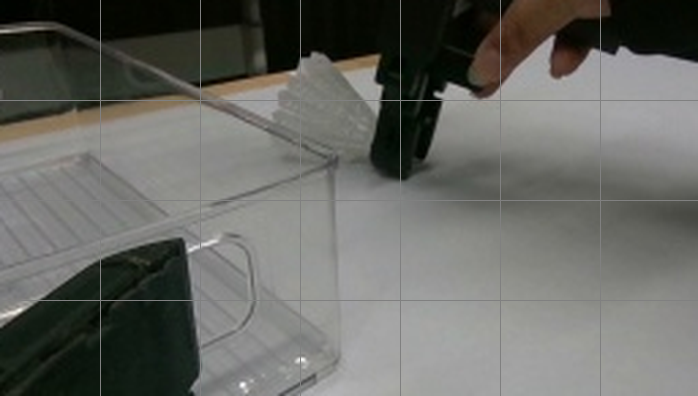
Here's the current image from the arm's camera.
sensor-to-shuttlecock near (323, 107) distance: 0.36 m
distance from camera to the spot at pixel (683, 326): 0.22 m
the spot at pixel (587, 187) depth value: 0.34 m
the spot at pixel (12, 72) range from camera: 0.36 m
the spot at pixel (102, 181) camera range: 0.36 m
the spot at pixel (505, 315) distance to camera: 0.23 m
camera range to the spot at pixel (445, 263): 0.27 m
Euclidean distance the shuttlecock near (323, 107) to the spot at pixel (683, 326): 0.23 m
